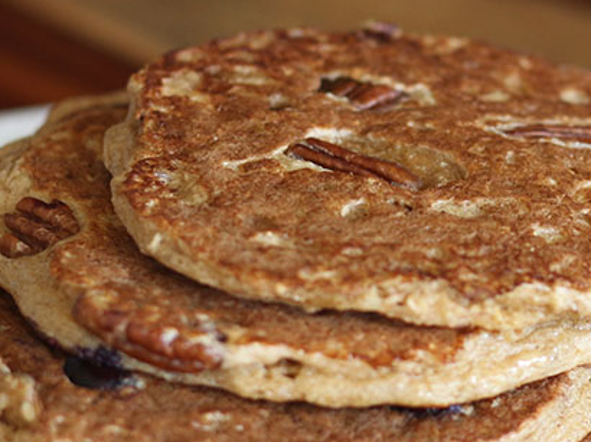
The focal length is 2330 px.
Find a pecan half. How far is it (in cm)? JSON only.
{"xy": [146, 334], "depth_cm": 30.1}
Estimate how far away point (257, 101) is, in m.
0.35
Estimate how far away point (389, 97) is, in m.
0.36
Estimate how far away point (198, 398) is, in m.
0.31
